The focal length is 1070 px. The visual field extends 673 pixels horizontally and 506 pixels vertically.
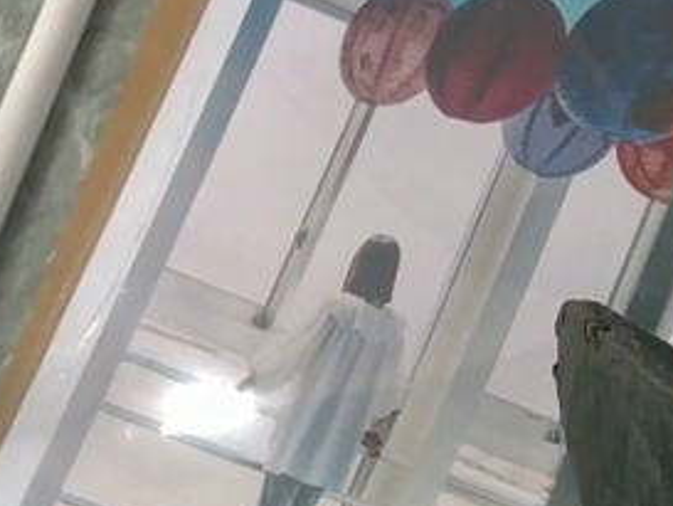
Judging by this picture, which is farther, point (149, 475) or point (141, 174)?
point (141, 174)

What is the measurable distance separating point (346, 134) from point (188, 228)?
88 millimetres

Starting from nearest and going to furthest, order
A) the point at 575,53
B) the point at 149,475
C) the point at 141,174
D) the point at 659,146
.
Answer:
the point at 659,146 → the point at 575,53 → the point at 149,475 → the point at 141,174

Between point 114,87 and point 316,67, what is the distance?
129 millimetres

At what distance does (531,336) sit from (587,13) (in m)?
0.132

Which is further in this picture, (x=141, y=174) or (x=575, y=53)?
(x=141, y=174)

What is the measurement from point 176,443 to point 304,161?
0.438 feet

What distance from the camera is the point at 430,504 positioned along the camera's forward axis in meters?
0.396

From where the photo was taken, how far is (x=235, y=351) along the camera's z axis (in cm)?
46.0

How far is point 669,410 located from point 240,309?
367mm

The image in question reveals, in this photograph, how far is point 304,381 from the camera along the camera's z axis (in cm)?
43.8

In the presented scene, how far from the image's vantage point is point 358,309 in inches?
17.19

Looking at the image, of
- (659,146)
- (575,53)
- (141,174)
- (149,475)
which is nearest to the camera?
(659,146)

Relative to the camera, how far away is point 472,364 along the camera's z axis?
405mm

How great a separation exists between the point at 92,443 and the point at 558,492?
214mm

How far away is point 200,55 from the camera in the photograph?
52.5cm

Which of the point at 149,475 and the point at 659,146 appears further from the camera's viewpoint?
the point at 149,475

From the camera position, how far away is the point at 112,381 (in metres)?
0.488

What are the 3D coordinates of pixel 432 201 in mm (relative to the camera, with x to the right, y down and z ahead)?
(38, -21, 435)

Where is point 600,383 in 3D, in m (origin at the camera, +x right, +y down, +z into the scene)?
(0.031, 0.015, 0.129)

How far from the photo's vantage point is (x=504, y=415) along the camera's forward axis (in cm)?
39.3

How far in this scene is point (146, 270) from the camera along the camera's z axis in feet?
1.635

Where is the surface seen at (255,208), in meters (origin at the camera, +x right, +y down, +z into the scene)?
(-0.037, -0.020, 0.478)
